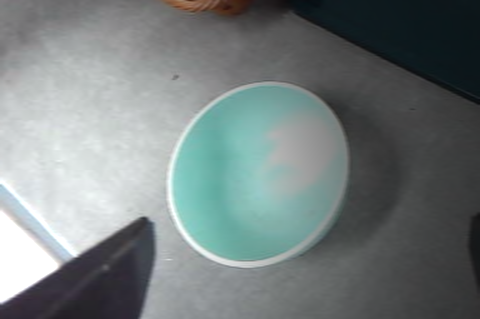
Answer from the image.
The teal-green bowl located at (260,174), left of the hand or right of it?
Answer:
left
